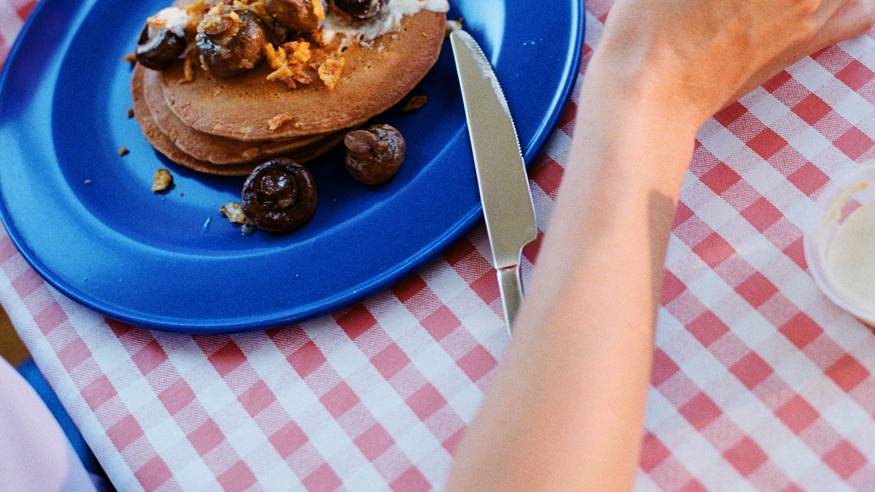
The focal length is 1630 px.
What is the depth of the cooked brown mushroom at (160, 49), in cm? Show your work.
Edge pixels: (142, 32), (181, 53)
True size ≈ 1.9 cm
Size in the image = √((181 - 142)² + (53 - 32)²) = 44 px
Distance = focal length × true size / size in the image = 1630 × 1.9 / 44 = 70.4 cm
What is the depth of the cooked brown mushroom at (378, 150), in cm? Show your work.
Edge pixels: (345, 154), (404, 154)
True size ≈ 2.3 cm
Size in the image = 404 - 345 = 59 px
Distance = focal length × true size / size in the image = 1630 × 2.3 / 59 = 63.5 cm
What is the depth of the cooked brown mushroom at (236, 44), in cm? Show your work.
Edge pixels: (222, 2), (222, 77)
True size ≈ 3.1 cm
Size in the image = 77 - 2 = 75 px
Distance = focal length × true size / size in the image = 1630 × 3.1 / 75 = 67.4 cm
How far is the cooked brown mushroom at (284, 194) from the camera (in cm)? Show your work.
Edge pixels: (241, 194), (317, 194)
True size ≈ 3.0 cm
Size in the image = 317 - 241 = 76 px
Distance = focal length × true size / size in the image = 1630 × 3.0 / 76 = 64.3 cm
